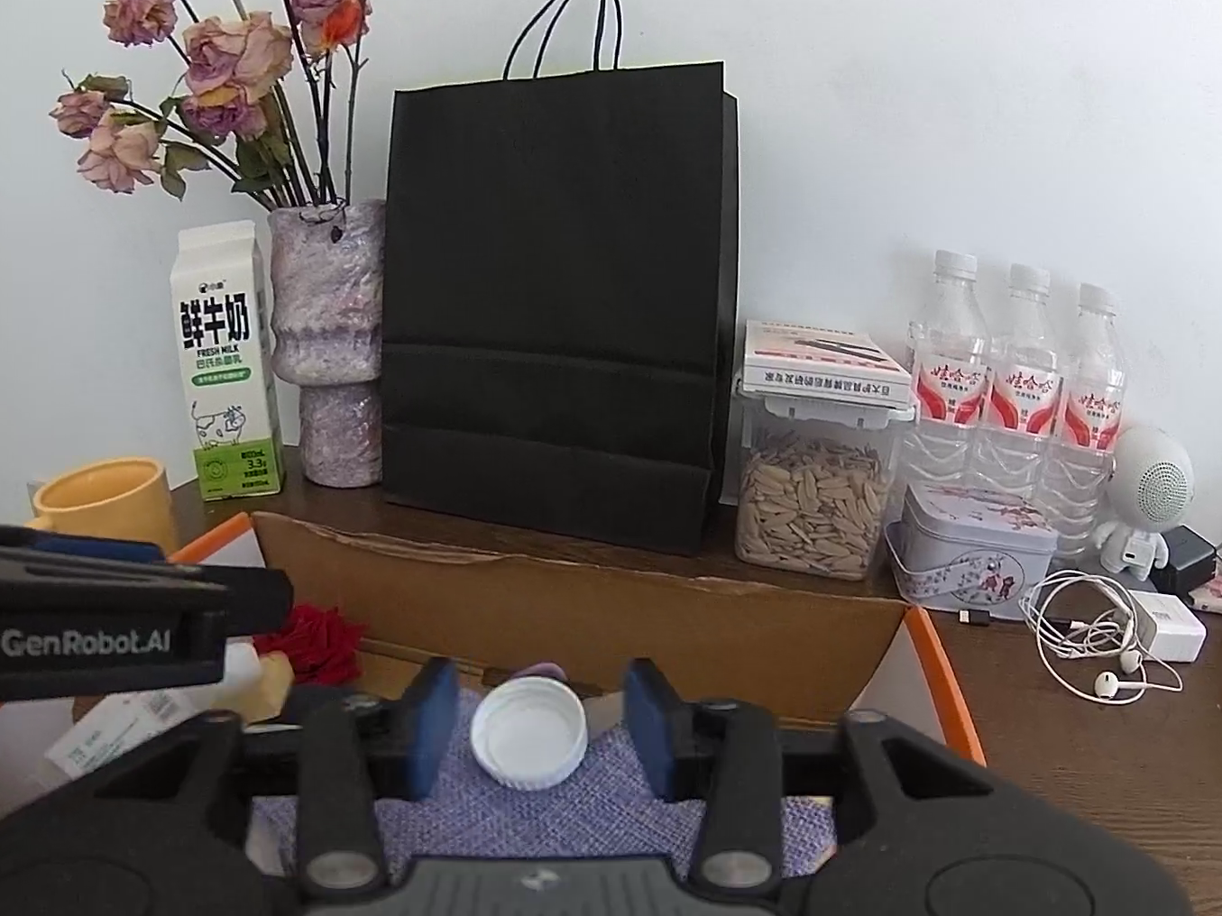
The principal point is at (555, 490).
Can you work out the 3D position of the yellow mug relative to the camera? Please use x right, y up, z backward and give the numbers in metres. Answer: (-0.260, 0.001, -0.330)
